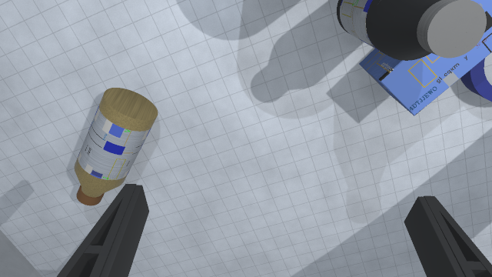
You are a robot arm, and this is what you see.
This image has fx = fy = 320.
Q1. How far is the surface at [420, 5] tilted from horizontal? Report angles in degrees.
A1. 67°

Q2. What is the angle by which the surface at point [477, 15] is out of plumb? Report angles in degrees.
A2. 90°

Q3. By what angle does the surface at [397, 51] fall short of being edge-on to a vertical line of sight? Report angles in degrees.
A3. 23°

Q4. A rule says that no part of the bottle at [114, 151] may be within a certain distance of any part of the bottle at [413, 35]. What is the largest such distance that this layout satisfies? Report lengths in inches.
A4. 9 inches

